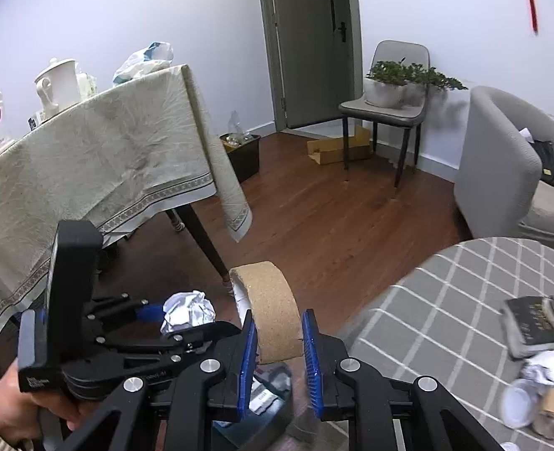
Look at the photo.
depth check: the spot at [289, 116] vs the spot at [362, 247], which is farther
[A] the spot at [289, 116] [B] the spot at [362, 247]
[A] the spot at [289, 116]
depth check: the spot at [334, 127] vs the grey checked cloth @ [448, 302], which is farther
[A] the spot at [334, 127] [B] the grey checked cloth @ [448, 302]
[A] the spot at [334, 127]
depth check: the spot at [227, 380] vs the cream-clothed dining table @ [92, 168], which is farther
[A] the spot at [227, 380] [B] the cream-clothed dining table @ [92, 168]
[B] the cream-clothed dining table @ [92, 168]
depth check: the spot at [447, 230] vs the spot at [472, 252], which is farther
[A] the spot at [472, 252] [B] the spot at [447, 230]
[B] the spot at [447, 230]
How far into the scene is the spot at [391, 182], counting from the camera?
[A] 54.5 inches [B] 115.9 inches
[A] 54.5 inches
Give me the direct distance from the spot at [362, 247] to the grey checked cloth @ [448, 302].
[A] 32.5 inches [B] 15.9 inches
[A] 32.5 inches
Can you estimate how far the spot at [227, 380] is from the cream-clothed dining table @ [92, 168]?
[A] 35.5 inches [B] 18.3 inches
[B] 18.3 inches
